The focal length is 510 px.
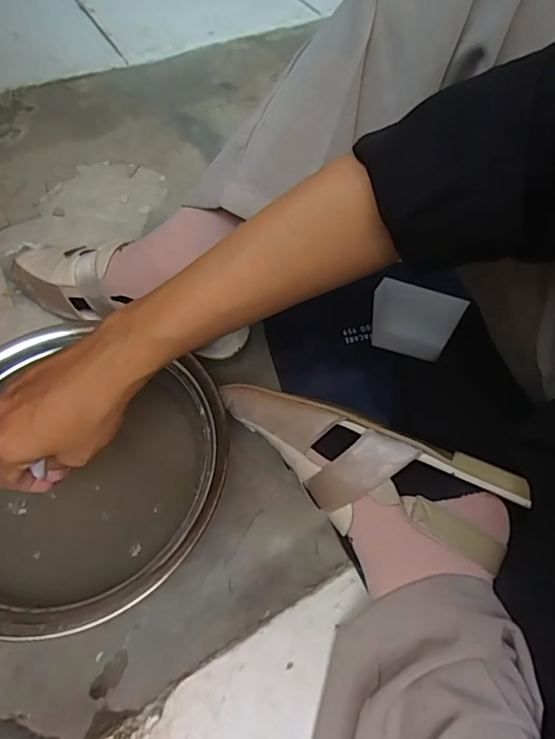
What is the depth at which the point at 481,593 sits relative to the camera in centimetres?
36.3

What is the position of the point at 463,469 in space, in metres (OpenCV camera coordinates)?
(0.138, 0.072, 0.390)

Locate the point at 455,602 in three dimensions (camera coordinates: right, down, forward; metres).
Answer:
(0.116, 0.148, 0.351)

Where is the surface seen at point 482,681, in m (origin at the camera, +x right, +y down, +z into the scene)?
(0.125, 0.187, 0.335)

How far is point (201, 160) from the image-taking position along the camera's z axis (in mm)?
672

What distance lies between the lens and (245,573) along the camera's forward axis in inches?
16.82

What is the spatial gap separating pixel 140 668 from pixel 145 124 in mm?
641

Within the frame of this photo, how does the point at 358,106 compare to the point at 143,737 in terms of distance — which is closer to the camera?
the point at 358,106

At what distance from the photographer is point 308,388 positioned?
0.503m

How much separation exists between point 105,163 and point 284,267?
485 millimetres

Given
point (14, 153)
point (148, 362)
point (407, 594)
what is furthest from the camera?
point (14, 153)

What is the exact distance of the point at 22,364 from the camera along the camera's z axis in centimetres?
43.5

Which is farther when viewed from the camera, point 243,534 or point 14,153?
point 14,153

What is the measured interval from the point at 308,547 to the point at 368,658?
0.088m

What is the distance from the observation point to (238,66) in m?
0.798

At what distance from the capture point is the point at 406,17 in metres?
0.273

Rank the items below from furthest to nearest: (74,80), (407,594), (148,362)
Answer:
1. (74,80)
2. (407,594)
3. (148,362)

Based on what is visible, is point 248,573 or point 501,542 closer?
point 501,542

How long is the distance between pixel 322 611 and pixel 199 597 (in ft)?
0.310

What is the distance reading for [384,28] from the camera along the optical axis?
281 mm

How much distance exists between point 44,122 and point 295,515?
0.643m

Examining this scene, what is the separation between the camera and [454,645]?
1.102 ft

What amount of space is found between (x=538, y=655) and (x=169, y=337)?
32.8 centimetres
